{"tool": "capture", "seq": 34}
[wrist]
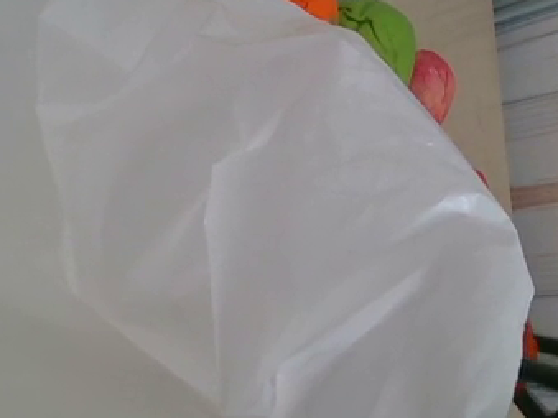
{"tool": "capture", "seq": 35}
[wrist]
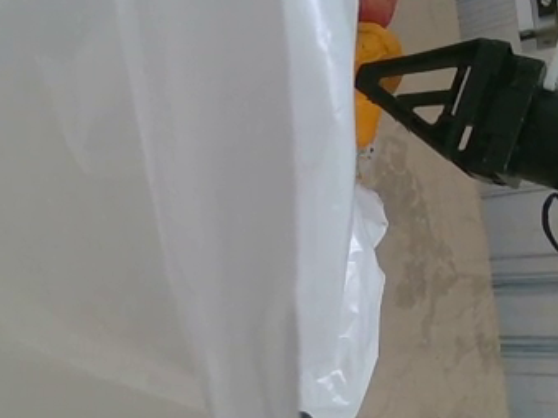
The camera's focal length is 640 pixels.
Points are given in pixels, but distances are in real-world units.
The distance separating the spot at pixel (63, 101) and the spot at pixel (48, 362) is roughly 4.6 inches.
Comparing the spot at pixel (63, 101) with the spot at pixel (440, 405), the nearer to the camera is the spot at pixel (63, 101).
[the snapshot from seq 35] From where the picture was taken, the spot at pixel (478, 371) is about 25.2 inches away.
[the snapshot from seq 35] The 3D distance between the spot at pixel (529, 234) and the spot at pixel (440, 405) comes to 10.4 inches.
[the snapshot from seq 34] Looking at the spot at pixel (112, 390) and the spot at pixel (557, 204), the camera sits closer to the spot at pixel (112, 390).
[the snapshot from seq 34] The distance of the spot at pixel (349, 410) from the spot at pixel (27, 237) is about 8.6 inches.
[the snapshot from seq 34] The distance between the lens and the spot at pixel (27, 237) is 10.7 inches.
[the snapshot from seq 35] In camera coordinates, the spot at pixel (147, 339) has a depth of 12.0 inches.
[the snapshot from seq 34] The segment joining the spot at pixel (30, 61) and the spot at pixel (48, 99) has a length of 0.7 inches.
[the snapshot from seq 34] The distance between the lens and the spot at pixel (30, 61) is 11.0 inches.
